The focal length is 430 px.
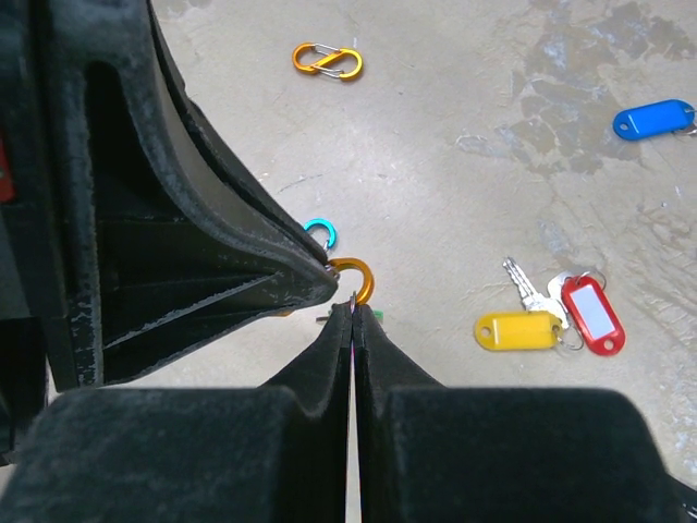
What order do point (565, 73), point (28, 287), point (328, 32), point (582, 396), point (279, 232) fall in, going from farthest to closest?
point (328, 32)
point (565, 73)
point (279, 232)
point (28, 287)
point (582, 396)

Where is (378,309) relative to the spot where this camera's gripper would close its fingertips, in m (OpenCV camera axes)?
(0.015, 0.010, 0.114)

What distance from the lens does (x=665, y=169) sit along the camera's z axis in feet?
0.873

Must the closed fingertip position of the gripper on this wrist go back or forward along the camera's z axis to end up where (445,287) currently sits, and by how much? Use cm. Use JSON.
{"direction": "forward", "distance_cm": 11.4}

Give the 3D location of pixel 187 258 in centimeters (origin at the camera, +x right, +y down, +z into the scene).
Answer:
(-4.1, -0.2, 10.4)

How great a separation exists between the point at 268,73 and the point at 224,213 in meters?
0.257

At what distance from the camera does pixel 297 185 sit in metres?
0.287

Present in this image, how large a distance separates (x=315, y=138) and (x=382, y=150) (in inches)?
1.87

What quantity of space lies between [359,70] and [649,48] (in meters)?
0.196

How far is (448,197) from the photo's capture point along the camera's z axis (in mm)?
275

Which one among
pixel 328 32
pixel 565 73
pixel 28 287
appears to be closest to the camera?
pixel 28 287

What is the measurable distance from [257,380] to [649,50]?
13.25 inches

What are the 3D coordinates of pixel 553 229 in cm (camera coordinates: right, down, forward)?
(12.3, -2.4, 26.5)

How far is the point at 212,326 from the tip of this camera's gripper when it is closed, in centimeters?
4.7

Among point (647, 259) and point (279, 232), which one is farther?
point (647, 259)

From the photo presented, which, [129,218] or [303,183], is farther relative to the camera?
[303,183]

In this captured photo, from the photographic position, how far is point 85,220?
6.4 centimetres

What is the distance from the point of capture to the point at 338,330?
115mm

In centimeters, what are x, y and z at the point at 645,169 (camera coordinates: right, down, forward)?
(18.3, -6.2, 26.7)

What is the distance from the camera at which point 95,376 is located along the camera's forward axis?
103 mm

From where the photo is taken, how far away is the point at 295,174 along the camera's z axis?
0.947 ft

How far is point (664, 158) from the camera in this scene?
267mm

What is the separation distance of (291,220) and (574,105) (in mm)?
239

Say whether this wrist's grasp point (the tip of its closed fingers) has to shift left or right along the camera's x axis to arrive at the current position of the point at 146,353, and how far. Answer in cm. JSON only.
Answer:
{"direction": "left", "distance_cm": 5.6}

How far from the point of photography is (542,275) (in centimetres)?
25.9

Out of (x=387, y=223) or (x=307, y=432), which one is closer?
(x=307, y=432)
